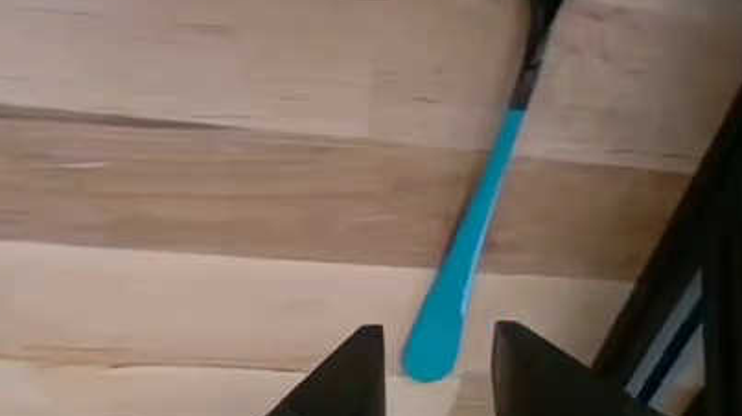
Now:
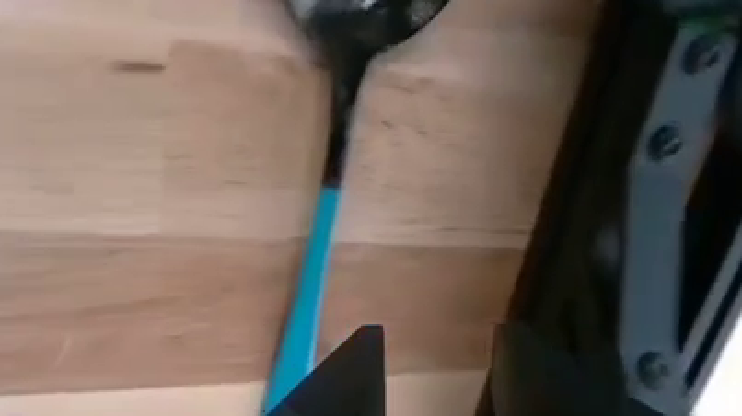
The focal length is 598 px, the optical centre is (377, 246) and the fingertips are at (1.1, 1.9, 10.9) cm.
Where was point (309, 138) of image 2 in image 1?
[502, 61]
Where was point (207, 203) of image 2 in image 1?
[405, 115]
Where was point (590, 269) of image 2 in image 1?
out of view
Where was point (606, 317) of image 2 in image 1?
out of view
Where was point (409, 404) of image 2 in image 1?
[557, 303]
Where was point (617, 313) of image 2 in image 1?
out of view
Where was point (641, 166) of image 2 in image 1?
out of view
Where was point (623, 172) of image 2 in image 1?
out of view
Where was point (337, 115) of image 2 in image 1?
[532, 42]
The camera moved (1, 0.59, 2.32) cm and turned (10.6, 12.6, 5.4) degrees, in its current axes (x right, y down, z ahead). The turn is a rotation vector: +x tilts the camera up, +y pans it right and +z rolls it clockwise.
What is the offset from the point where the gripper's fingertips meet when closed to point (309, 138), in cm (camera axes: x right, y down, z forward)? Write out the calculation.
In image 1: (502, 61)
Lens distortion: small
With the camera's turn undone = (502, 61) rotated by (-10.6, -12.6, -5.4) degrees = (355, 175)
Disparity in x = 355 - 309 = 46 px
Pixels from centre = 355 - 377 = -22 px
Depth = (focal length * move right - pixels from centre * move ahead) / disparity = (598 * 1 - (-22) * 2.32) / 46 = (598 - (-51.04)) / 46 = 649.04 / 46 = 14.1 cm
Right of the camera = (x - centre x) * depth / focal length = (309 - 377) * 14.1 / 598 = -1.6 cm
Down from the camera = (y - centre y) * depth / focal length = (138 - 246) * 14.1 / 598 = -2.5 cm
Offset = (right, down, depth) - fingertips = (-1.6, -2.5, 14.1) - (1.1, 1.9, 10.9) = (-2.7, -4.4, 3.2) cm
Would closing now pinch that exact spot? no
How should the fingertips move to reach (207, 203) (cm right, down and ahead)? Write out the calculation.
In image 1: (405, 115)
Lens distortion: small
With the camera's turn undone = (405, 115) rotated by (-10.6, -12.6, -5.4) degrees = (266, 231)
Disparity in x = 266 - 207 = 59 px
Pixels from centre = 266 - 377 = -111 px
Depth = (focal length * move right - pixels from centre * move ahead) / disparity = (598 * 1 - (-111) * 2.32) / 59 = (598 - (-257.52)) / 59 = 855.52 / 59 = 14.5 cm
Right of the camera = (x - centre x) * depth / focal length = (207 - 377) * 14.5 / 598 = -4.1 cm
Down from the camera = (y - centre y) * depth / focal length = (203 - 246) * 14.5 / 598 = -1.0 cm
Offset = (right, down, depth) - fingertips = (-4.1, -1.0, 14.5) - (1.1, 1.9, 10.9) = (-5.2, -2.9, 3.6) cm
Would closing now pinch that exact spot? no
